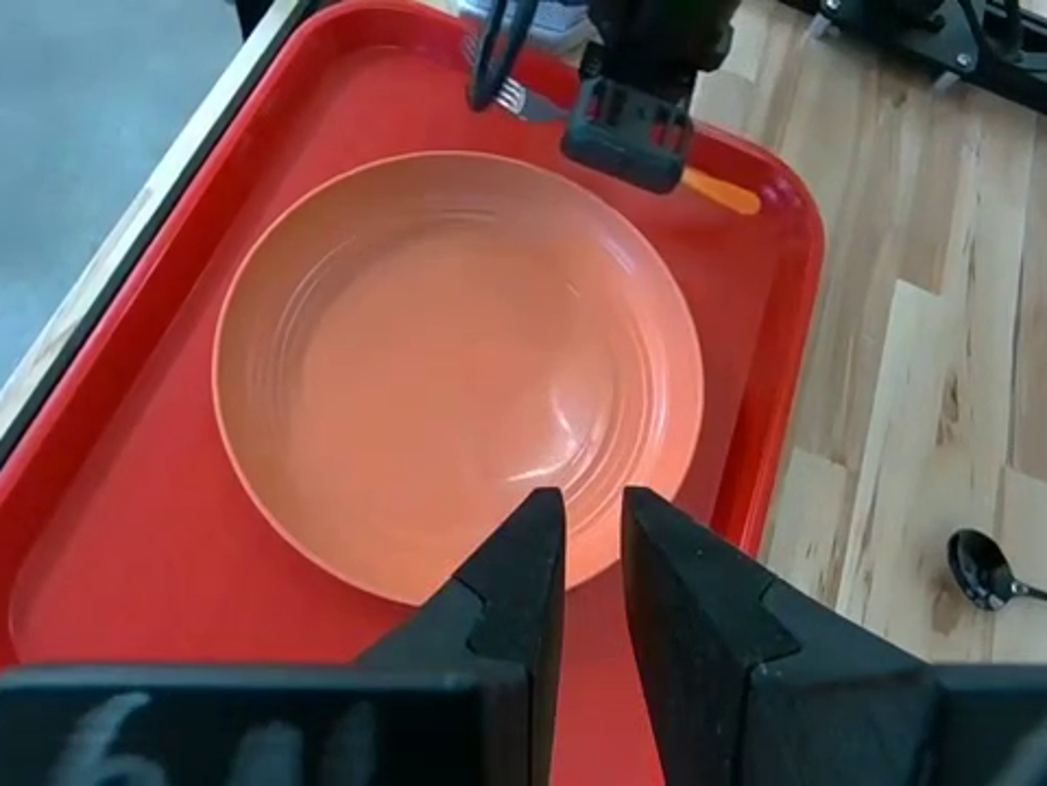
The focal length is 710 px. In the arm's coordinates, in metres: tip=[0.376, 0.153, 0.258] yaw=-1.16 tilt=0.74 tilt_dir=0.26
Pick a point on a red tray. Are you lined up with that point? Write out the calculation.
Red tray: at (121, 560)
Where the gripper would land if lowered vertically: (485, 635)
Error right in the picture ≈ -0.177 m
Error up in the picture ≈ 0.032 m
Picture right, in the arm's axes = (cos(yaw), sin(yaw)) = (cos(-1.16), sin(-1.16)) = (0.399, -0.917)
Picture up, in the arm's axes = (-sin(yaw), cos(yaw)) = (0.917, 0.399)
Move = error right · picture right + error up · picture up = -0.177 · (0.399, -0.917) + 0.032 · (0.917, 0.399) = (-0.041, 0.175) m
Target = tip + move = (0.376, 0.153) + (-0.041, 0.175) = (0.335, 0.328) m
Distance to move = √((-0.041)² + 0.175²) = 0.180 m
Lined up (within 0.02 m)? 0.180 ≥ 0.02, so no
